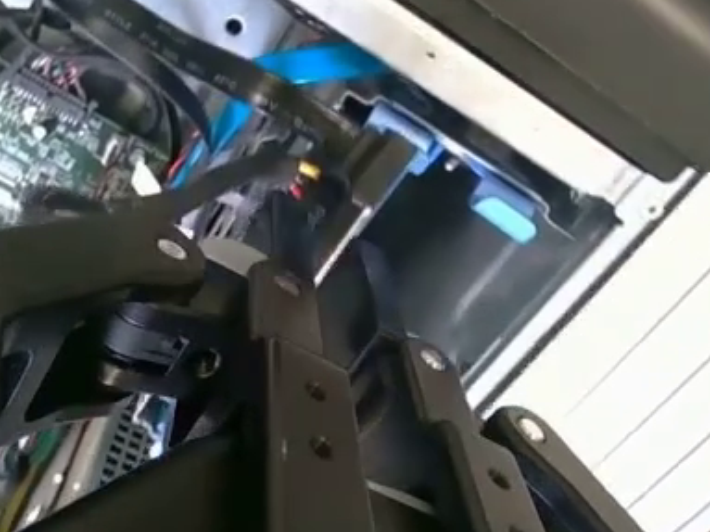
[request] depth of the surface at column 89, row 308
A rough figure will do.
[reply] 94 mm.
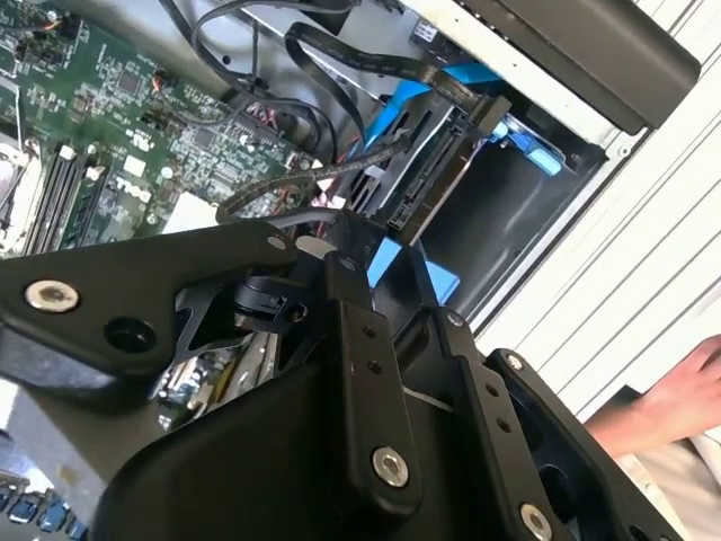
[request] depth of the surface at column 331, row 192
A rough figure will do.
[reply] 288 mm.
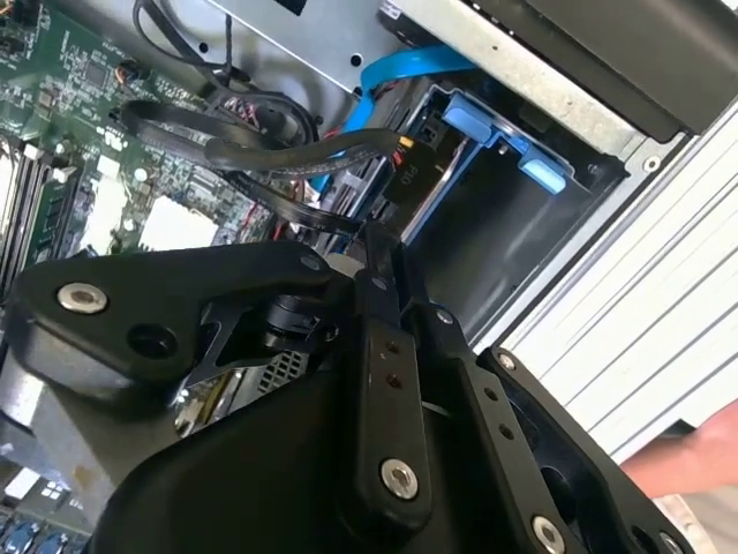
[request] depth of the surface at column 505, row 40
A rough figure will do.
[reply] 129 mm.
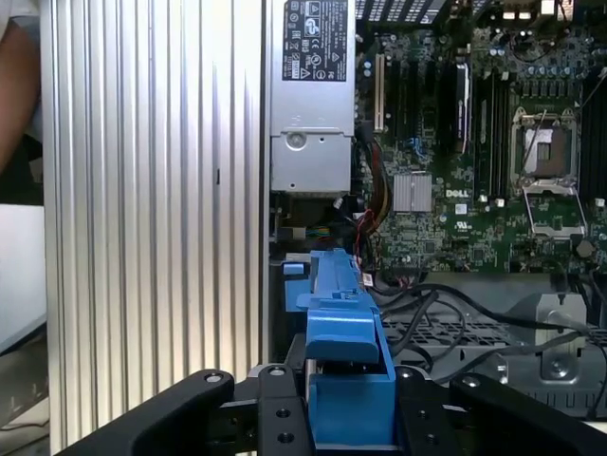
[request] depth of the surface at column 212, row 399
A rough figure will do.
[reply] 98 mm.
